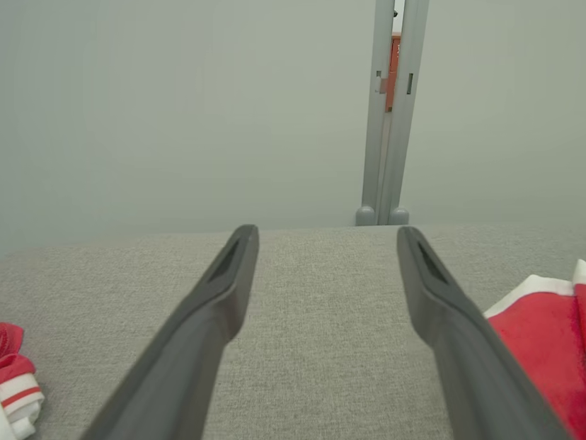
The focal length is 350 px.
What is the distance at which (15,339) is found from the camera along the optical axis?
0.840 feet

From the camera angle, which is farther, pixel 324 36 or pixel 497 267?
pixel 324 36

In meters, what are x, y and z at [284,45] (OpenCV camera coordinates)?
(-0.012, -0.285, 0.564)

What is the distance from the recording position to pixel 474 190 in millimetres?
679

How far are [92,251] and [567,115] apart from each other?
79.1 centimetres

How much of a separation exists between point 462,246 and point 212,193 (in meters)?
0.480

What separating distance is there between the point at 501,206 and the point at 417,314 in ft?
2.420

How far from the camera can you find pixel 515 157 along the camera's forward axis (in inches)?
25.33

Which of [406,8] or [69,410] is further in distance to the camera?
[406,8]

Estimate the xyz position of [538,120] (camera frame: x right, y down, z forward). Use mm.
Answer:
(459, -187, 608)

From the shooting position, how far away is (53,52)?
0.563 meters

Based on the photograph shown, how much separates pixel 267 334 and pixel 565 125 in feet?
2.291

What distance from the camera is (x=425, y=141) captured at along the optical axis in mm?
633

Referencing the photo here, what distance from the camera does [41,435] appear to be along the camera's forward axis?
19.5 centimetres

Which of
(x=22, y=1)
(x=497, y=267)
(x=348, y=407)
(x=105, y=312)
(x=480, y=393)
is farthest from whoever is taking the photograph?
(x=22, y=1)

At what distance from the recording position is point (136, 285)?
0.308 meters

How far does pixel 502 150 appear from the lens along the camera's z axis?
63.8cm
